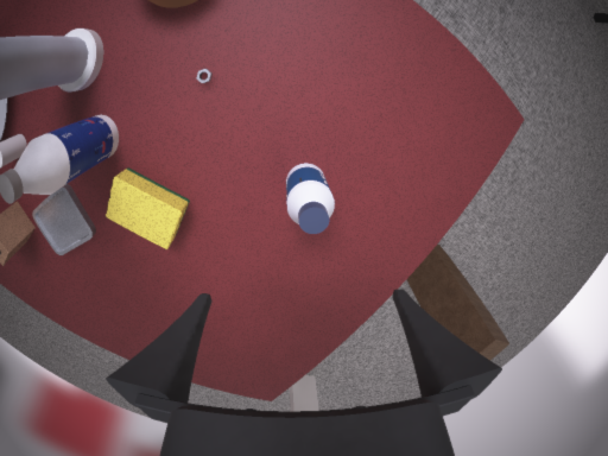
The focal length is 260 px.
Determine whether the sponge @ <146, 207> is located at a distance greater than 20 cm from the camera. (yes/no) Yes
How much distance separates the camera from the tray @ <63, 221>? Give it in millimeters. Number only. 335
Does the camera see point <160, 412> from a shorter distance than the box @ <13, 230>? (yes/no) Yes
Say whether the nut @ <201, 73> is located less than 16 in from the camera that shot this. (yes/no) Yes
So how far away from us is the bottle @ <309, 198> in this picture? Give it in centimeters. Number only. 26.2
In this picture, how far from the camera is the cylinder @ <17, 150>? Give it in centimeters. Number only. 23.4
